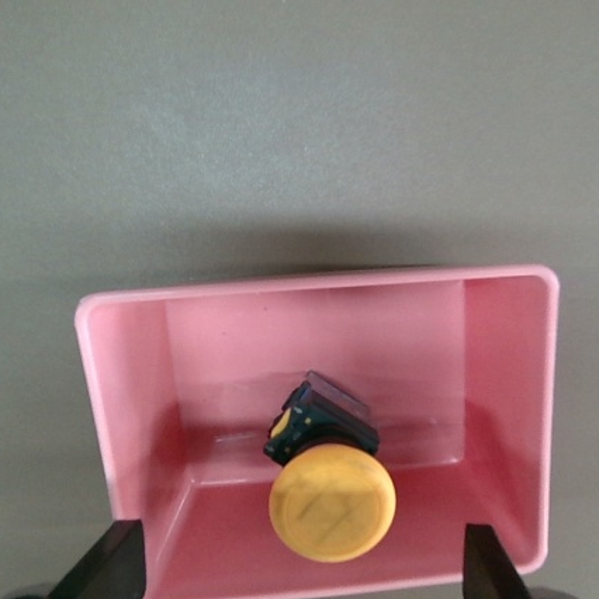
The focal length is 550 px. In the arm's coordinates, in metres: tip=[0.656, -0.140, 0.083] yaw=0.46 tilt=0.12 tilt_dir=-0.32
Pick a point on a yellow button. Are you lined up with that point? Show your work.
Yellow button: pixel (331, 508)
Spot straight below the gripper: (309, 535)
Error right in the image ≈ 0.007 m
Error up in the image ≈ 0.009 m
Image right, in the arm's axes = (cos(yaw), sin(yaw)) = (cos(0.46), sin(0.46)) = (0.896, 0.444)
Image up, in the arm's axes = (-sin(yaw), cos(yaw)) = (-0.444, 0.896)
Move = error right × image right + error up × image up = 0.007 × (0.896, 0.444) + 0.009 × (-0.444, 0.896) = (0.002, 0.011) m
New position = tip + move = (0.656, -0.140) + (0.002, 0.011) = (0.658, -0.129) m
Distance to move = √(0.002² + 0.011²) = 0.011 m
Lined up (within 0.02 m)? 0.011 < 0.02, so yes
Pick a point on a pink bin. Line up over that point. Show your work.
Pink bin: pixel (511, 394)
Spot straight below the gripper: (309, 535)
Error right in the image ≈ 0.076 m
Error up in the image ≈ 0.030 m
Image right, in the arm's axes = (cos(yaw), sin(yaw)) = (cos(0.46), sin(0.46)) = (0.896, 0.444)
Image up, in the arm's axes = (-sin(yaw), cos(yaw)) = (-0.444, 0.896)
Move = error right × image right + error up × image up = 0.076 × (0.896, 0.444) + 0.030 × (-0.444, 0.896) = (0.055, 0.061) m
New position = tip + move = (0.656, -0.140) + (0.055, 0.061) = (0.711, -0.079) m
Distance to move = √(0.055² + 0.061²) = 0.082 m
Lined up before the move (within 0.02 m)? 0.082 ≥ 0.02, so no
